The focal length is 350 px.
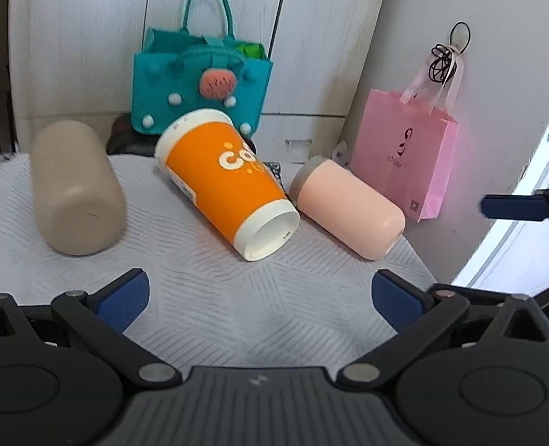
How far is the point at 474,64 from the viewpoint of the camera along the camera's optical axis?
660mm

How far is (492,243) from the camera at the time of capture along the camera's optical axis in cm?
71.6

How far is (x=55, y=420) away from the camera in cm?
4.3

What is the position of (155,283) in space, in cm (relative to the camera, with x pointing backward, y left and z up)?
(-25.0, 8.9, -4.7)

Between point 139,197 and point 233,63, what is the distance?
1.459 feet

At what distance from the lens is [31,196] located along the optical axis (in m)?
0.272

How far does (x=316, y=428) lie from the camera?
0.050 m

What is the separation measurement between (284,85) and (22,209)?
842mm

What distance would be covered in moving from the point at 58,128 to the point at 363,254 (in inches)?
11.79

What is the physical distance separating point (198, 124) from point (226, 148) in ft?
0.130

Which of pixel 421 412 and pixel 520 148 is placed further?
pixel 520 148

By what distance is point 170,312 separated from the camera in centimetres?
23.4

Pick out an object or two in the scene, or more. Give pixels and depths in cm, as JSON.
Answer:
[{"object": "pink gift bag", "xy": [404, 150], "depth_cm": 82.3}, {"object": "beige tumbler", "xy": [78, 192], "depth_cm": 21.1}, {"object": "pink bottle", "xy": [348, 213], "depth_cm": 31.8}, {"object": "teal felt bag", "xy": [201, 90], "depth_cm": 64.0}, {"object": "orange paper cup", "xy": [227, 185], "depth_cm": 27.7}, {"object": "table", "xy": [206, 299], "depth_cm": 25.1}]

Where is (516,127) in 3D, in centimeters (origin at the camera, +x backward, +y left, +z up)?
(-58.5, -51.4, 18.6)

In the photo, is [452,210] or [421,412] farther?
[452,210]

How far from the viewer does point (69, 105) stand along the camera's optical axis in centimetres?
72.8

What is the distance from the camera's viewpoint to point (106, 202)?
22.6cm

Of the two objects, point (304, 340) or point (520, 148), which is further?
point (520, 148)
